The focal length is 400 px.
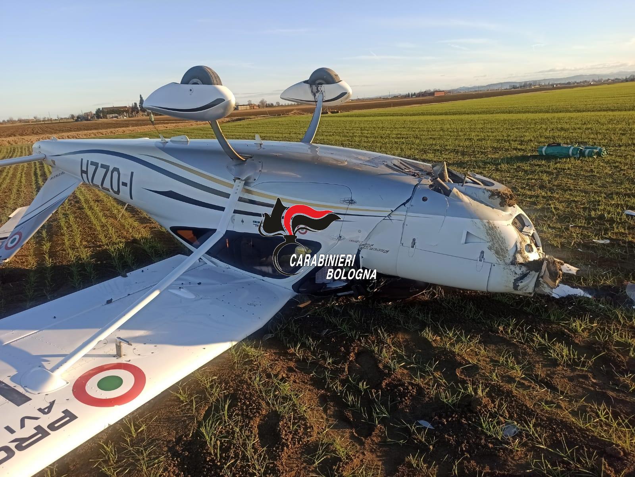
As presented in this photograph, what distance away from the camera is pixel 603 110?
37812 mm

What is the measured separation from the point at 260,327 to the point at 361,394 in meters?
1.44

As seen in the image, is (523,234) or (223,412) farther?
(523,234)

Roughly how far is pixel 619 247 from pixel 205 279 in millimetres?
7546

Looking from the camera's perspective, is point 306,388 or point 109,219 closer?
point 306,388

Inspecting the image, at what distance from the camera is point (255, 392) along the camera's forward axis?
4266 millimetres

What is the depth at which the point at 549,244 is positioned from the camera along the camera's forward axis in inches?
311

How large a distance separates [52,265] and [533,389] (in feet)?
27.6

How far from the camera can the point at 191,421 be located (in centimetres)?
392

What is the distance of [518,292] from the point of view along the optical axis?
464cm

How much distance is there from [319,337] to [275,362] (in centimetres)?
76

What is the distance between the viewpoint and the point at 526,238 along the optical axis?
4.75m

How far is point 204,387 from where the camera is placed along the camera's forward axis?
4.40 metres

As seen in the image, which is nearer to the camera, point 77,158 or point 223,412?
point 223,412

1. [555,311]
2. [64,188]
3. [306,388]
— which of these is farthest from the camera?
[64,188]

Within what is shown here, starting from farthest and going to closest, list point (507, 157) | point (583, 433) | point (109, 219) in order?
point (507, 157)
point (109, 219)
point (583, 433)

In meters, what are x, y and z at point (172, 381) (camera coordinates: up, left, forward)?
(-1.39, 1.41, 3.87)

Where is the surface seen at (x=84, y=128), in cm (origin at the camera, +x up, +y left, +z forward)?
(1656, 3513, 6016)

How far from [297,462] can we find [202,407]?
48.2 inches

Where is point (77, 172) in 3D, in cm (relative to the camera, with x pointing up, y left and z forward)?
(132, 480, 798)

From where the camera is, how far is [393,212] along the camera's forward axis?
4812 millimetres

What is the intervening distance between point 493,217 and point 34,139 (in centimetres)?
5485

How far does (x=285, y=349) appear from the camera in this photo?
5094mm
